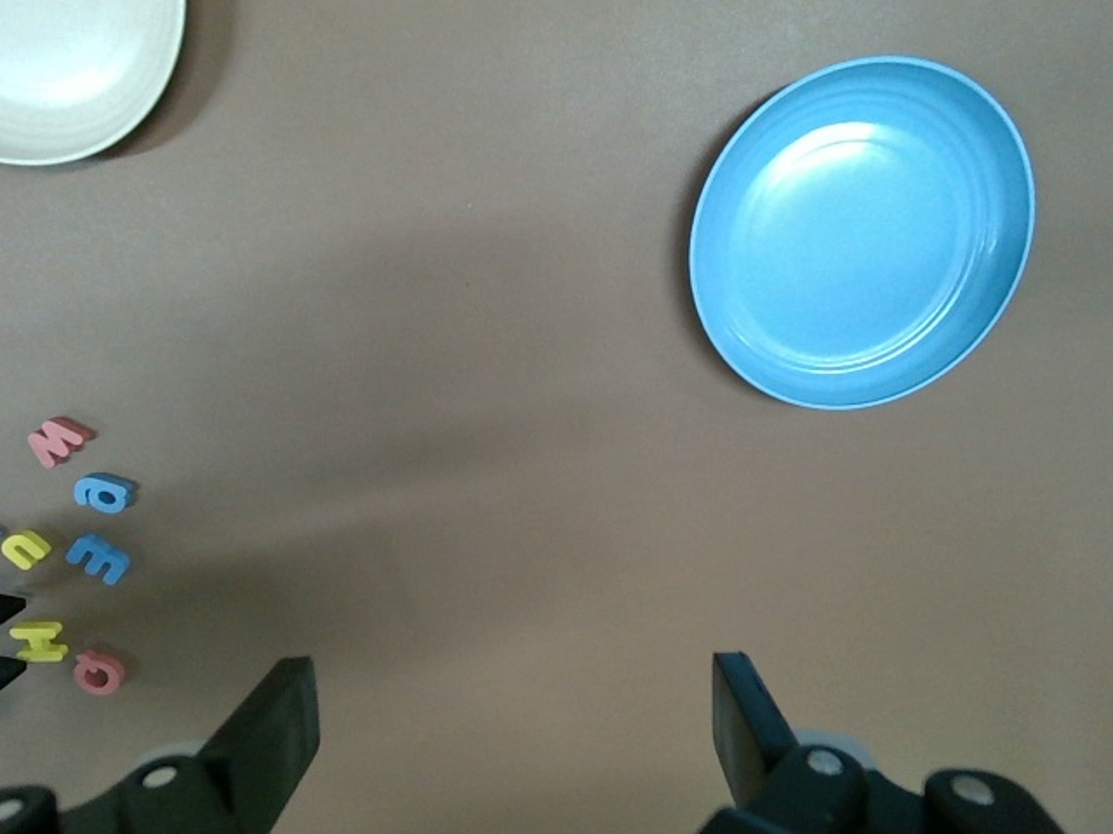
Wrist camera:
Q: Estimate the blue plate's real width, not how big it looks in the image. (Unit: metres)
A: 0.195 m
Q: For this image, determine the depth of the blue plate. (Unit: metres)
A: 0.400 m
